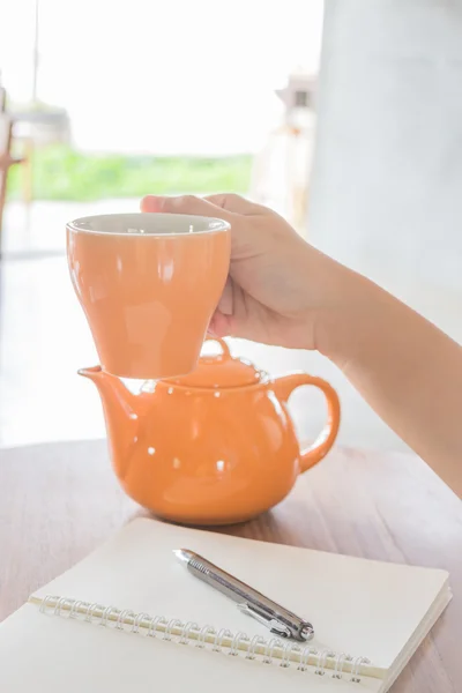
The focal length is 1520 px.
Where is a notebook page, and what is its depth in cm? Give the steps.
Pixel: (267, 567)
Edge pixels: (38, 591), (426, 609)
Span in pixels = sqrt((426 - 38)**2 + (609 - 591)**2) = 388 px
Actual span ~ 23.1 cm
Distance from the camera = focal length * actual span / span in pixels = 1520 * 23.1 / 388 = 90.5 cm
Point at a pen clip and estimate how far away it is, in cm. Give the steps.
Pixel: (266, 620)
Edge pixels: (238, 604), (290, 635)
Span in pixels = sqrt((290 - 238)**2 + (635 - 604)**2) = 61 px
Actual span ~ 3.4 cm
Distance from the camera = focal length * actual span / span in pixels = 1520 * 3.4 / 61 = 84.7 cm
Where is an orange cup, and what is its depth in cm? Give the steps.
Pixel: (148, 288)
Edge pixels: (147, 214), (150, 378)
Span in pixels = sqrt((150 - 147)**2 + (378 - 214)**2) = 164 px
Actual span ~ 9.1 cm
Distance from the camera = focal length * actual span / span in pixels = 1520 * 9.1 / 164 = 84.3 cm
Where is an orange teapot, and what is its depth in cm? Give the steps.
Pixel: (210, 439)
Edge pixels: (109, 439), (335, 437)
Span in pixels = sqrt((335 - 109)**2 + (439 - 437)**2) = 226 px
Actual span ~ 14.9 cm
Distance from the camera = focal length * actual span / span in pixels = 1520 * 14.9 / 226 = 100.2 cm
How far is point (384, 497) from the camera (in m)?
1.074
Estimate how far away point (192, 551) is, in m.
0.938
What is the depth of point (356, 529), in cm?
101.1
